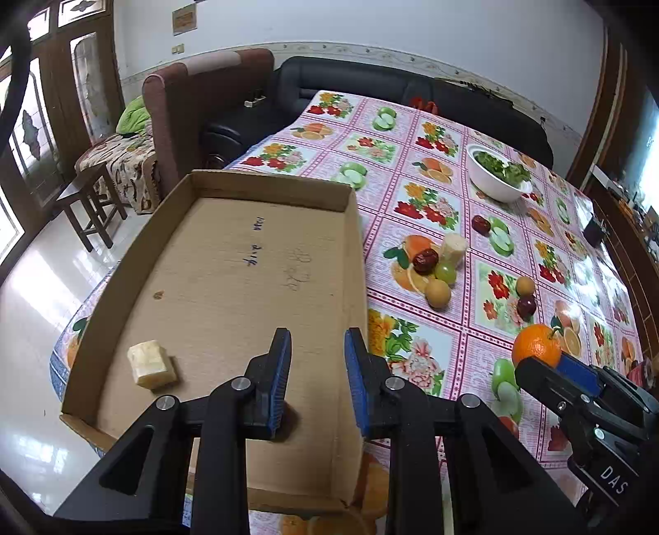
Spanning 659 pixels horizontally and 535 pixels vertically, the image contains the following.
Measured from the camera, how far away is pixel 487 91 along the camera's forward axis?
1.02 metres

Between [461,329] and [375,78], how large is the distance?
4.957ft

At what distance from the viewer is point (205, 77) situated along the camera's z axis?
93.8 centimetres

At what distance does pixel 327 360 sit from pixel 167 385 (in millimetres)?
126

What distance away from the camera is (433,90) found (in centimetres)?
106.9

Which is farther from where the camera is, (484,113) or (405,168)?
(484,113)

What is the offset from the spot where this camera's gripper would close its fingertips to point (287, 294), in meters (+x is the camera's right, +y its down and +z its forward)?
(-0.025, -0.014, 0.087)

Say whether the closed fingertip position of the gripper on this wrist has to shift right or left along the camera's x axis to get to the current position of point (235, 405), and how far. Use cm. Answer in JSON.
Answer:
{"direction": "left", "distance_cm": 2.5}

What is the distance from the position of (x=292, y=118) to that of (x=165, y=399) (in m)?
1.62

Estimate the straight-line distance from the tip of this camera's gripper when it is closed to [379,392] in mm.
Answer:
58

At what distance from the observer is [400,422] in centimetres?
6.1

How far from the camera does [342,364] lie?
183mm

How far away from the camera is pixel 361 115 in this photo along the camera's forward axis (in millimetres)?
475

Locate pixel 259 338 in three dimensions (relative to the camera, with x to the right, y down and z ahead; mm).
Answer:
(-45, 53, 189)

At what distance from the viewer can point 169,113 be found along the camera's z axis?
35.15 inches

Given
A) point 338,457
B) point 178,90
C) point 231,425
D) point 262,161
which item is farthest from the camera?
point 178,90

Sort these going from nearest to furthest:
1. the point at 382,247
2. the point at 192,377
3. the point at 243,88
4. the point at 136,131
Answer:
1. the point at 192,377
2. the point at 382,247
3. the point at 243,88
4. the point at 136,131

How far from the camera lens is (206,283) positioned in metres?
0.22

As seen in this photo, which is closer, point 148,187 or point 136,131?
point 148,187

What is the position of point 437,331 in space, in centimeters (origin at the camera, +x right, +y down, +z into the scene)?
(11.1, 5.6, 21.2)

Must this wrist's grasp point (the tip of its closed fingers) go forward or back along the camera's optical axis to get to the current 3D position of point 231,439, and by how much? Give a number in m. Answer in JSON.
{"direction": "back", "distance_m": 0.076}

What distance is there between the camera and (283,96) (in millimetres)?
1318

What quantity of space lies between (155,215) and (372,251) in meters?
0.24

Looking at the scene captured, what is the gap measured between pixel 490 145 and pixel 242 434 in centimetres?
66.2

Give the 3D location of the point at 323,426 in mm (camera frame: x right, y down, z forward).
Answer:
(4, 108, 151)

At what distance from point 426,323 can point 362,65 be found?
1.63 meters

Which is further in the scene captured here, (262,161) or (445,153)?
(445,153)
